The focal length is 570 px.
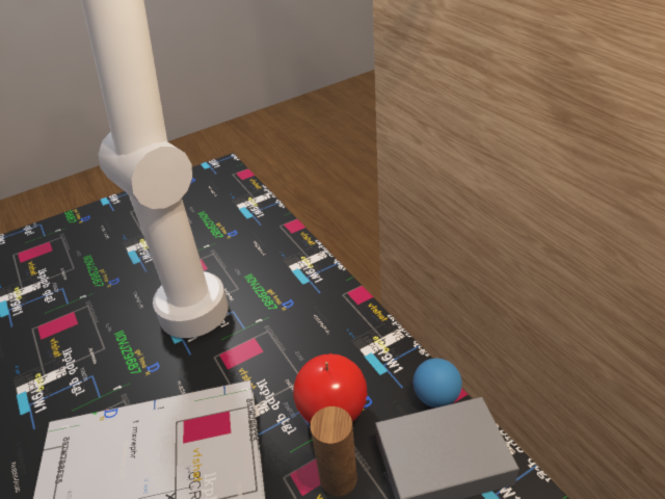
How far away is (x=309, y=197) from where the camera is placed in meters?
2.463

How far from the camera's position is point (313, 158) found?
8.869ft

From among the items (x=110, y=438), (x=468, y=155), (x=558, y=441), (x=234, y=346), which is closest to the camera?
(x=110, y=438)

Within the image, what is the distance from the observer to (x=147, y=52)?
1.504ft

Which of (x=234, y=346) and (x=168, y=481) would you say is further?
(x=234, y=346)

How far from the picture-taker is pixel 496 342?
3.286ft

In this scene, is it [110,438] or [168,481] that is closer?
[168,481]

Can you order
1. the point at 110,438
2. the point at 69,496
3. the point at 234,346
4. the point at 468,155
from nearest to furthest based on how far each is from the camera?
the point at 69,496
the point at 110,438
the point at 234,346
the point at 468,155

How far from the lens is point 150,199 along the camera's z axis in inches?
19.90

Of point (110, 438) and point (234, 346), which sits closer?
point (110, 438)

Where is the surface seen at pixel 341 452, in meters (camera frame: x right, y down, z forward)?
(0.007, 0.155, 0.435)

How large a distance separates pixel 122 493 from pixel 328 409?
0.624ft

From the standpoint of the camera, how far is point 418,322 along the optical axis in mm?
1241

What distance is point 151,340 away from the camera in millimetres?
626

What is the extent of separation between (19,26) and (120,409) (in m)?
2.334

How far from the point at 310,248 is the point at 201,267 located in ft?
0.535

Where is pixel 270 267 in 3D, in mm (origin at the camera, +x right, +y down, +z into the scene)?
(-76, 22, 703)

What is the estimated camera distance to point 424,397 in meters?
0.515

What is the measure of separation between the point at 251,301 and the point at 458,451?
11.55 inches

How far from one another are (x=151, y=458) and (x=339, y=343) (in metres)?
0.213

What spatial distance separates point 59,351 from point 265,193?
34.5 centimetres

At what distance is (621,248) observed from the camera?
68.3cm

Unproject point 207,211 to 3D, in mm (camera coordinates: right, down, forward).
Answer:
(-176, -53, 805)
